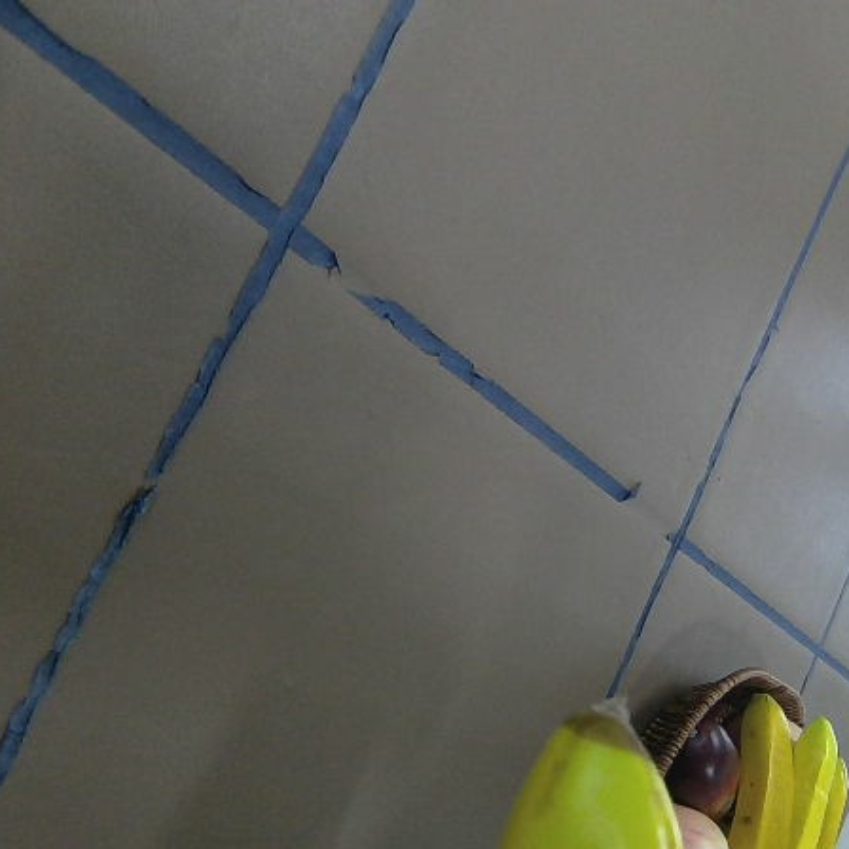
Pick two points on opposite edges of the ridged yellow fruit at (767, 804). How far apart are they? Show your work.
Real size: about 4.0 cm
Endpoints: (738, 801), (791, 808)
Size in pixels = sqrt((791 - 738)^2 + (808 - 801)^2) = 53 px
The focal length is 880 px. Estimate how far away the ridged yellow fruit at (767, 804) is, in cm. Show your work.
Distance = focal length * real size / size in pixels = 880 * 4.0 / 53 = 66.4 cm
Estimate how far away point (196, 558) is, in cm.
33.5
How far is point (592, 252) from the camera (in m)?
0.47
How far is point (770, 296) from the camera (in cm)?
64.1
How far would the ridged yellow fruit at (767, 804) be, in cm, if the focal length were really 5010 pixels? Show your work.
Distance = focal length * real size / size in pixels = 5010 * 4.0 / 53 = 378.1 cm
